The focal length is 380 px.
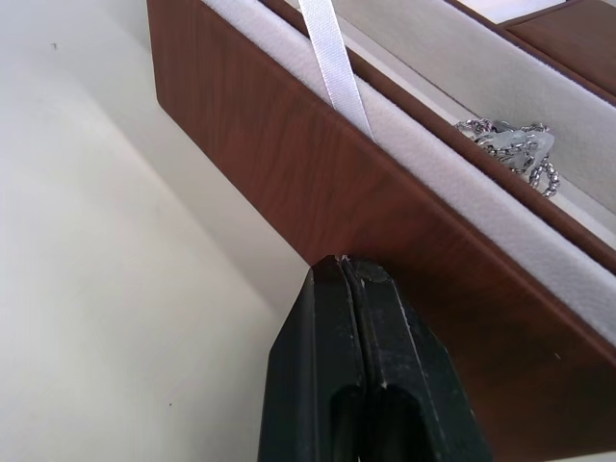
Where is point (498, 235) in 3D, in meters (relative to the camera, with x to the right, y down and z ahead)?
(0.036, 0.001, 0.071)

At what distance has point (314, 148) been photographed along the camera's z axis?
95 millimetres

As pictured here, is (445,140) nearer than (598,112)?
Yes

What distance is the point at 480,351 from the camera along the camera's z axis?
8.3 cm

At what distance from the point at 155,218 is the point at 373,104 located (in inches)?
2.99

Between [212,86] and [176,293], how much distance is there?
64mm

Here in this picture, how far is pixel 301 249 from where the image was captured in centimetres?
12.0

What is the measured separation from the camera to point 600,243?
0.212 feet

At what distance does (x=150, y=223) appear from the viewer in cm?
11.7

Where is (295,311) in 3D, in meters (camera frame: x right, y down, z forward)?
(-0.002, 0.016, 0.076)

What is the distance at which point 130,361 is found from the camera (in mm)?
92

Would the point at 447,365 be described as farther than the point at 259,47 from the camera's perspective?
No

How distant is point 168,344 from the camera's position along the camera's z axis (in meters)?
0.097

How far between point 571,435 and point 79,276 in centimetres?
12.2

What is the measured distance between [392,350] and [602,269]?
3.8 centimetres

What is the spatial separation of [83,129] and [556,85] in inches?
6.13

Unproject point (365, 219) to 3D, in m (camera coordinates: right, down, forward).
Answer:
(0.014, -0.002, 0.092)

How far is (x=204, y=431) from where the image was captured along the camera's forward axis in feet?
0.283

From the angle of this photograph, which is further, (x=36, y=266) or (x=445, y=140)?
(x=36, y=266)

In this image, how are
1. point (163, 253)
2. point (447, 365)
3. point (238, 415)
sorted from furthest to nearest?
point (163, 253) → point (238, 415) → point (447, 365)

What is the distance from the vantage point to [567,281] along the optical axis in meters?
0.066

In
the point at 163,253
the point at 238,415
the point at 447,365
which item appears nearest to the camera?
the point at 447,365

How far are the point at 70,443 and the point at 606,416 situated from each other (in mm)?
107
